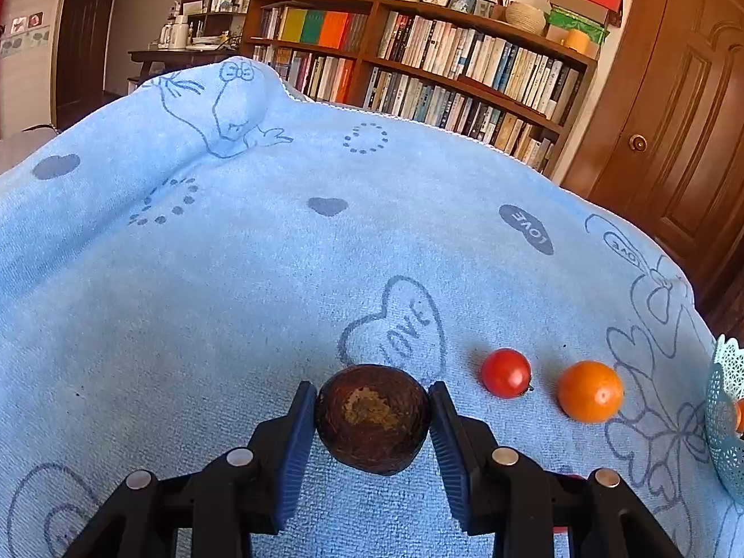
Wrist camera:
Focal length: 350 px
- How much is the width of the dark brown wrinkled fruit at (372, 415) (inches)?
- The dark brown wrinkled fruit at (372, 415): about 1.5 inches.
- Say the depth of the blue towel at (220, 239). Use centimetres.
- Somewhere near 19.8 centimetres.
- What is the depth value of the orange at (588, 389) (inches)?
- The depth is 6.3 inches.
